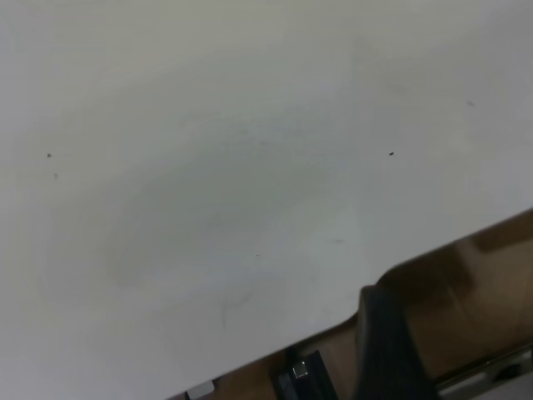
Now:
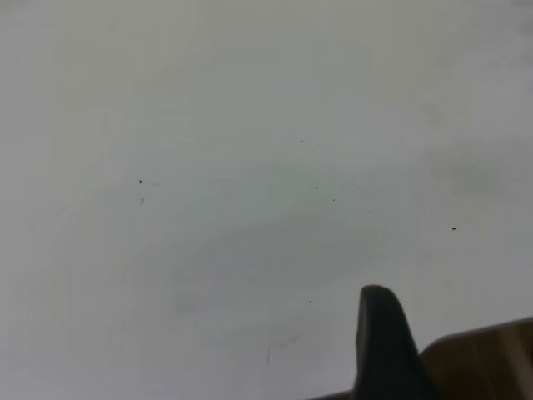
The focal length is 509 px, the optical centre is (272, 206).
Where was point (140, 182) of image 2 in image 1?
[49, 155]
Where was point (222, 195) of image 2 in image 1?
[145, 156]
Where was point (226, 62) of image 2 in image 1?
out of view
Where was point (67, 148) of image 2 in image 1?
out of view
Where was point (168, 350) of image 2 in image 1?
[118, 332]
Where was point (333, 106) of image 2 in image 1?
[249, 36]
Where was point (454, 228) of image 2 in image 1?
[390, 154]
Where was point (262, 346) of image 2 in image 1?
[216, 309]
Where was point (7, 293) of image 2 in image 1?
out of view
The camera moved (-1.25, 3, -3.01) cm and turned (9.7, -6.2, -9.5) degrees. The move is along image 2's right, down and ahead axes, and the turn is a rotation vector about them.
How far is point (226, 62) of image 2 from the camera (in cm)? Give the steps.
In image 1: out of view, so can't triangulate
Depth ≈ 55.5 cm
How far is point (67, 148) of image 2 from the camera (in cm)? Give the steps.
In image 1: out of view, so can't triangulate
Depth ≈ 52.0 cm
